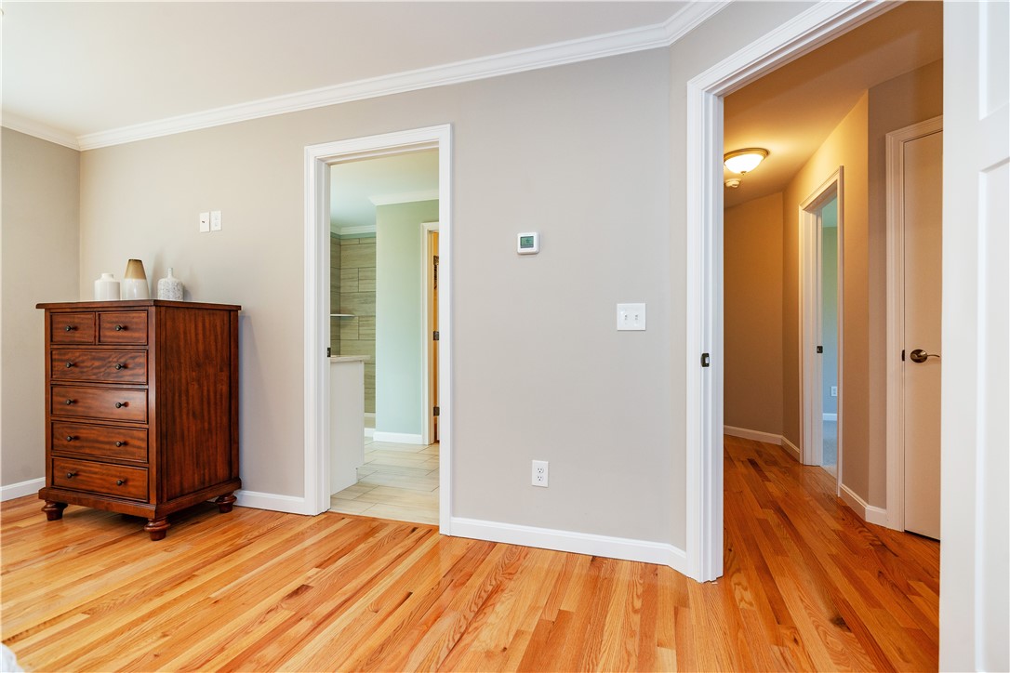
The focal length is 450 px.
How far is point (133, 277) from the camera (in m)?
2.550
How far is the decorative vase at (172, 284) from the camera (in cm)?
261.2
